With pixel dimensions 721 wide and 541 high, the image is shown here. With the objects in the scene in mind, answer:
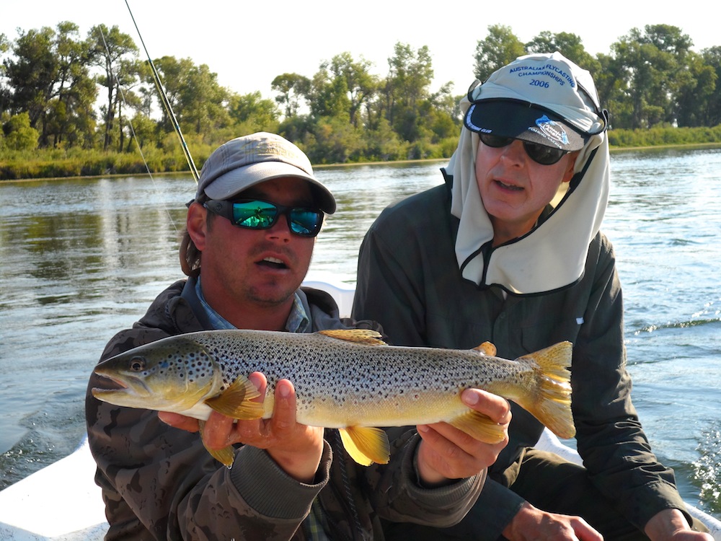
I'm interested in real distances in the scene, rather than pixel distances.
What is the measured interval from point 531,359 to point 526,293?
961 millimetres

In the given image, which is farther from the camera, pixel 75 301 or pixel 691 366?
pixel 75 301

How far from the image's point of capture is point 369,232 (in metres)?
3.60

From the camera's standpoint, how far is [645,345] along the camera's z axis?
27.8ft

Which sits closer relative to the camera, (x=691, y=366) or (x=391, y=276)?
(x=391, y=276)

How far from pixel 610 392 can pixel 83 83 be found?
65905 mm

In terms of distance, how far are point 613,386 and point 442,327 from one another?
0.80m

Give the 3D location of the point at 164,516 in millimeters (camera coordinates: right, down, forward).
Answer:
(-576, 725, 2365)

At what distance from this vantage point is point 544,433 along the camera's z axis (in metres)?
4.70

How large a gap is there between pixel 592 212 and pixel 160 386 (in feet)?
6.94

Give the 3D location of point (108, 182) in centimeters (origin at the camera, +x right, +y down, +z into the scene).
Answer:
(-1366, -475, 4356)

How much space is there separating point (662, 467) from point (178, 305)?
83.7 inches

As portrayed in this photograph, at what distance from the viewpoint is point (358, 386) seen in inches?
89.8

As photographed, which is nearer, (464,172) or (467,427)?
(467,427)

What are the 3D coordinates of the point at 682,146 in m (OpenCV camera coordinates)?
(28.78, -11.12, 71.81)

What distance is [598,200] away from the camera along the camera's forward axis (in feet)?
11.3

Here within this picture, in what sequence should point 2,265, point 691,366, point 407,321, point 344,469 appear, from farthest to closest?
point 2,265, point 691,366, point 407,321, point 344,469

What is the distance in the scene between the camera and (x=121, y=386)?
209 centimetres

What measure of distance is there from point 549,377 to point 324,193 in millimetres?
1052

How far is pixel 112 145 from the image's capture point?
210 feet

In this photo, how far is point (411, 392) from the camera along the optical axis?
233 centimetres

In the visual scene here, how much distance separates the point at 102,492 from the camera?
263 centimetres

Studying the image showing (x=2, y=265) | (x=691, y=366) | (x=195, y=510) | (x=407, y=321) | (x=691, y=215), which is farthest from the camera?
(x=691, y=215)
